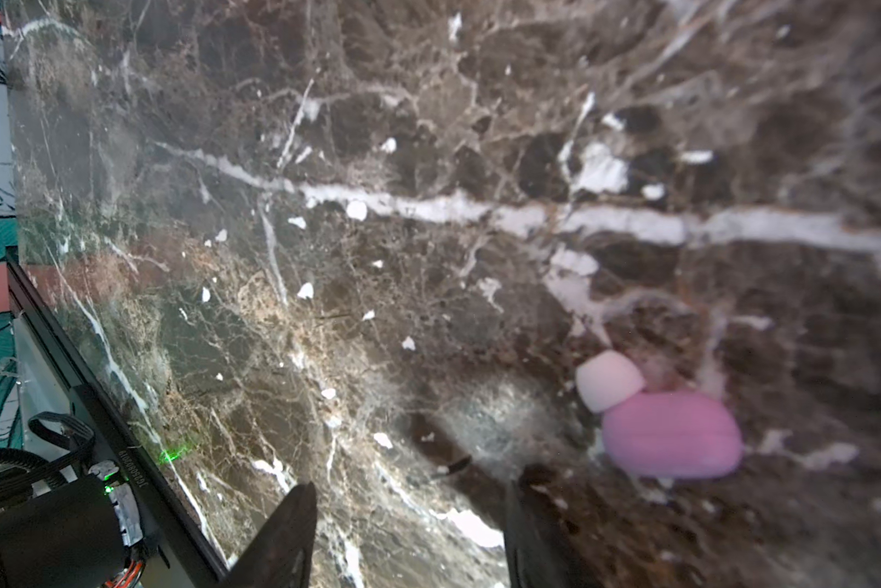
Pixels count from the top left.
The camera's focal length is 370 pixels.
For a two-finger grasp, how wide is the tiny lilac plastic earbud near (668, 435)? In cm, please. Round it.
Around 2 centimetres.
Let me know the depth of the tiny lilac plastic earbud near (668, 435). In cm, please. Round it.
Around 8 centimetres.
